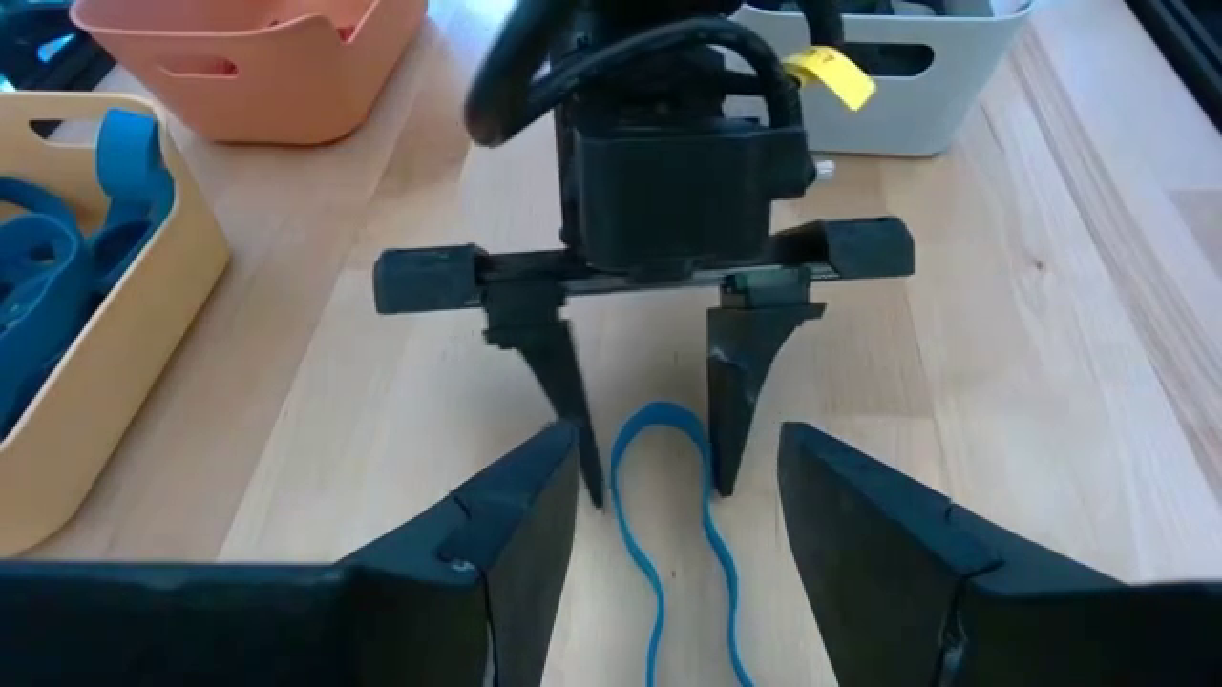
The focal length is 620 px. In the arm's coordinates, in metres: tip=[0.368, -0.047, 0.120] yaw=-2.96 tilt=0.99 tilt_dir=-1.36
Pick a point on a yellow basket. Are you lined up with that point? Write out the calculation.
Yellow basket: pixel (62, 441)
Where the gripper would land if it went straight down: (667, 627)
Offset right in the image ≈ -0.227 m
Offset up in the image ≈ 0.060 m
Image right, in the arm's axes = (cos(yaw), sin(yaw)) = (cos(-2.96), sin(-2.96)) = (-0.984, -0.181)
Image up, in the arm's axes = (-sin(yaw), cos(yaw)) = (0.181, -0.984)
Move = offset right * image right + offset up * image up = -0.227 * (-0.984, -0.181) + 0.060 * (0.181, -0.984) = (0.234, -0.018) m
Goal = tip + move = (0.368, -0.047) + (0.234, -0.018) = (0.602, -0.065) m
Distance to move = sqrt(0.234^2 + (-0.018)^2) = 0.235 m
Lined up (within 0.02 m)? 0.235 >= 0.02, so no
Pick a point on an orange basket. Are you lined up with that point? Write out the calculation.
Orange basket: pixel (264, 69)
Where the gripper would land if it went straight down: (667, 627)
Offset right in the image ≈ -0.202 m
Offset up in the image ≈ 0.265 m
Image right, in the arm's axes = (cos(yaw), sin(yaw)) = (cos(-2.96), sin(-2.96)) = (-0.984, -0.181)
Image up, in the arm's axes = (-sin(yaw), cos(yaw)) = (0.181, -0.984)
Move = offset right * image right + offset up * image up = -0.202 * (-0.984, -0.181) + 0.265 * (0.181, -0.984) = (0.247, -0.224) m
Goal = tip + move = (0.368, -0.047) + (0.247, -0.224) = (0.615, -0.271) m
Distance to move = sqrt(0.247^2 + (-0.224)^2) = 0.333 m
Lined up (within 0.02 m)? 0.333 >= 0.02, so no
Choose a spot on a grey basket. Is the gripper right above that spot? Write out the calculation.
Grey basket: pixel (905, 124)
Where the gripper would land if it went straight down: (667, 627)
Offset right in the image ≈ 0.135 m
Offset up in the image ≈ 0.235 m
Image right, in the arm's axes = (cos(yaw), sin(yaw)) = (cos(-2.96), sin(-2.96)) = (-0.984, -0.181)
Image up, in the arm's axes = (-sin(yaw), cos(yaw)) = (0.181, -0.984)
Move = offset right * image right + offset up * image up = 0.135 * (-0.984, -0.181) + 0.235 * (0.181, -0.984) = (-0.090, -0.256) m
Goal = tip + move = (0.368, -0.047) + (-0.090, -0.256) = (0.278, -0.303) m
Distance to move = sqrt((-0.090)^2 + (-0.256)^2) = 0.271 m
Lined up (within 0.02 m)? 0.271 >= 0.02, so no
